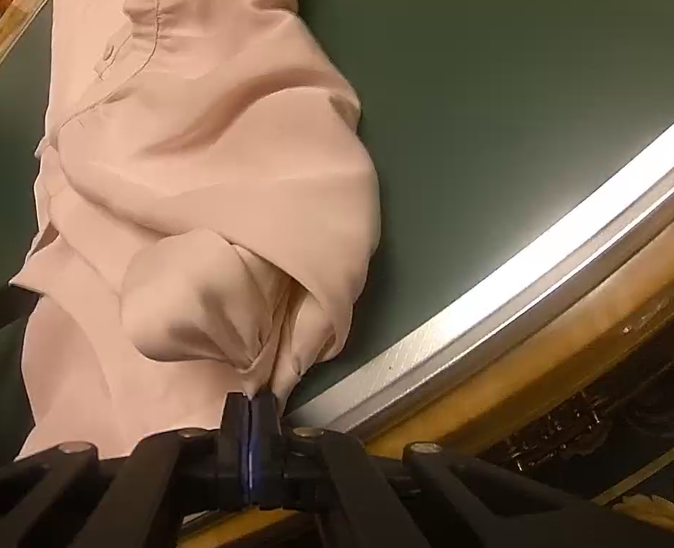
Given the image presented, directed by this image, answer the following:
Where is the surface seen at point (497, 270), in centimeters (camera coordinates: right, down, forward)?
(4.2, -0.1, 13.4)

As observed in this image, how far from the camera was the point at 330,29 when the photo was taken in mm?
188

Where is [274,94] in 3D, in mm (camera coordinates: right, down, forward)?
(-20, -62, 176)

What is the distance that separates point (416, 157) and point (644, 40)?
8.0 centimetres

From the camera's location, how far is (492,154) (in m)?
0.142

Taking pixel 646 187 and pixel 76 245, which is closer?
pixel 646 187

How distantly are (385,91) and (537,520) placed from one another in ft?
0.450

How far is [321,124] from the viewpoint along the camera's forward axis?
0.529 ft

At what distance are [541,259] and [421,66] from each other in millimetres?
74

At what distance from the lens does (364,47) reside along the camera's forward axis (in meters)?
0.177

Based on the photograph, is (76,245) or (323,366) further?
(76,245)

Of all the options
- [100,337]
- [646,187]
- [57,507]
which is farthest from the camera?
[100,337]

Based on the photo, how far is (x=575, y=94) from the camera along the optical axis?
13.3 centimetres

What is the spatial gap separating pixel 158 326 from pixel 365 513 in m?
0.085

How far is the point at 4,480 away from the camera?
0.066 m

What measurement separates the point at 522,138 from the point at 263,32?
0.110 metres

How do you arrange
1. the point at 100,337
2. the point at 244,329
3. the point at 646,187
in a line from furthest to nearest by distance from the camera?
the point at 100,337 > the point at 244,329 > the point at 646,187

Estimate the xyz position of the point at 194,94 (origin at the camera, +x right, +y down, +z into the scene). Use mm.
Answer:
(-52, -69, 191)

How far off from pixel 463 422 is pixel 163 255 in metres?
0.093

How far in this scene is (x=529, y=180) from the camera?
134 mm

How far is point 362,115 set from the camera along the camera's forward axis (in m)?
0.169

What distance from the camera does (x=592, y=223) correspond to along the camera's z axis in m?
0.123

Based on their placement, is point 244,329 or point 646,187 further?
point 244,329
